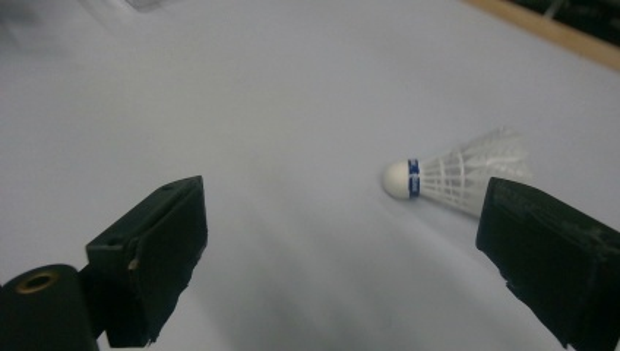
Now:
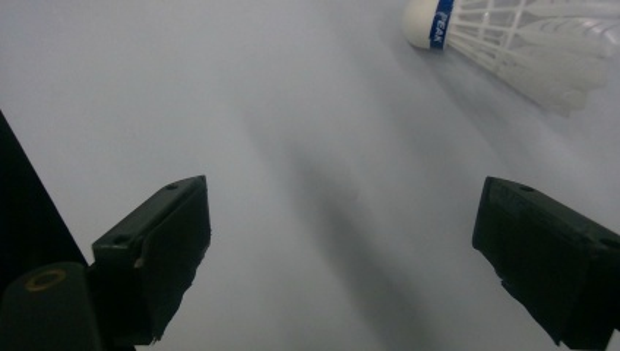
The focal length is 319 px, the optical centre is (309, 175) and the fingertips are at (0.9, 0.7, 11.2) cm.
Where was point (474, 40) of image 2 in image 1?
[440, 186]
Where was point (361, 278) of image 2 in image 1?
out of view
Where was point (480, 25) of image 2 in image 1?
[440, 177]
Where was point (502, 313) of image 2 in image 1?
out of view
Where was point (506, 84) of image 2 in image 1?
[469, 215]
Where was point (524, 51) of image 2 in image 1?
[475, 187]
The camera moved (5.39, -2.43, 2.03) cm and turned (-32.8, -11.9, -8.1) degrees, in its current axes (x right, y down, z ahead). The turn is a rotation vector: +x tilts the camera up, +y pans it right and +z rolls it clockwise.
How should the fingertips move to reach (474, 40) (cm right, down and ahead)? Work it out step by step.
In image 1: (440, 186)
Lens distortion: small
With the camera's turn undone = (440, 186) rotated by (32.8, 11.9, 8.1) degrees = (568, 4)
Parallax in x = 568 - 474 = 94 px
Pixels from centre = 568 - 309 = 259 px
Depth = (focal length · move right - pixels from centre · move ahead) / parallax = (319 · 5.39 - 259 · 2.03) / 94 = (1719.41 - 525.77) / 94 = 1193.64 / 94 = 12.7 cm
Right of the camera = (x - centre x) · depth / focal length = (474 - 309) · 12.7 / 319 = 6.6 cm
Down from the camera = (y - centre y) · depth / focal length = (40 - 175) · 12.7 / 319 = -5.4 cm
From the fingertips = (right, down, depth) - fingertips = (6.6, -5.4, 12.7) - (0.9, 0.7, 11.2) = (5.7, -6.1, 1.5) cm
If I closed now, would that point be between the fingertips? no
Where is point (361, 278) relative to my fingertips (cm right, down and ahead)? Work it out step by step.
In image 1: out of view, so can't triangulate
Estimated depth ≈ 15.9 cm
Right of the camera = (x - centre x) · depth / focal length = (361 - 309) · 15.9 / 319 = 2.6 cm
Down from the camera = (y - centre y) · depth / focal length = (278 - 175) · 15.9 / 319 = 5.1 cm
From the fingertips = (right, down, depth) - fingertips = (2.6, 5.1, 15.9) - (0.9, 0.7, 11.2) = (1.7, 4.4, 4.7) cm
If I closed now, would that point be between the fingertips? no
